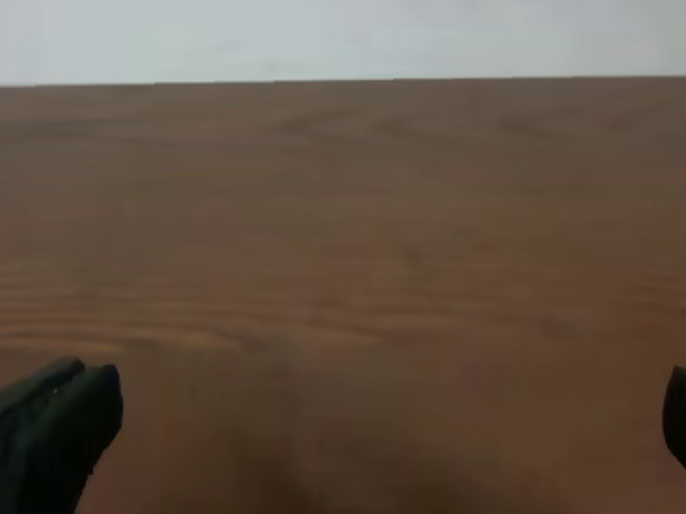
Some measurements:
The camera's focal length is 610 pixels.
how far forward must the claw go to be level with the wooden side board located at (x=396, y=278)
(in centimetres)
~23.2 centimetres.
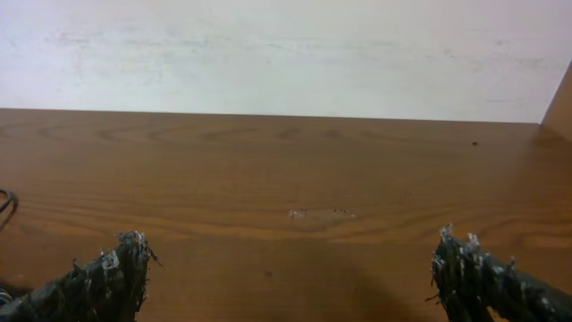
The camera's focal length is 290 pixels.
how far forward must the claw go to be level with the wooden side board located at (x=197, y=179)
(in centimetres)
~29.1 centimetres.
